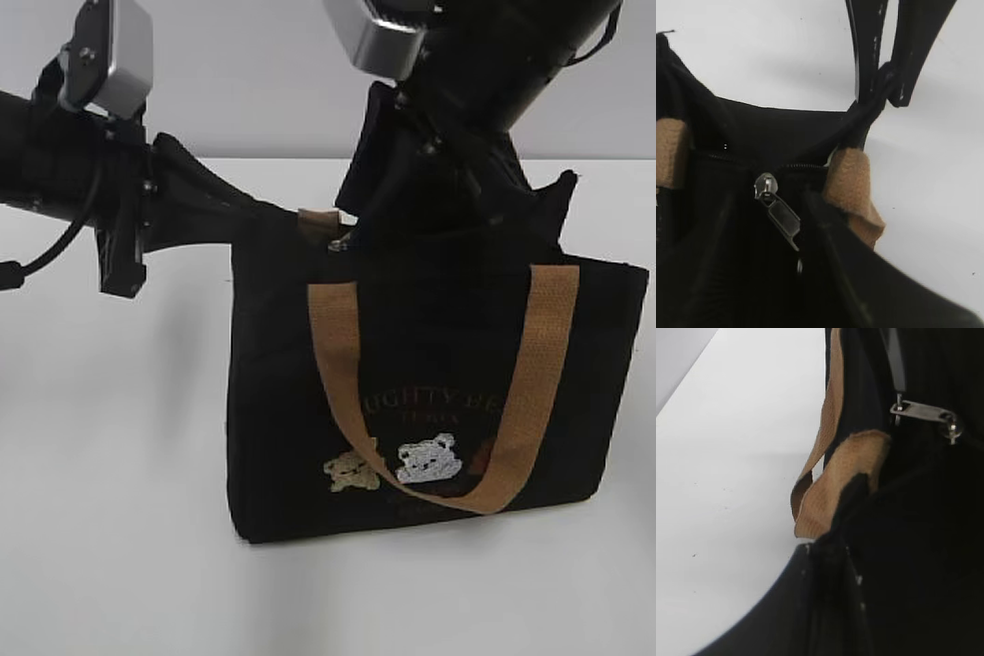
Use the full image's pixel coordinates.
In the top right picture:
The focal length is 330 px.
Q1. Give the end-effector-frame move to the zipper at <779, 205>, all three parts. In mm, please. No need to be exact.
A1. right: 3 mm, up: 6 mm, forward: 2 mm

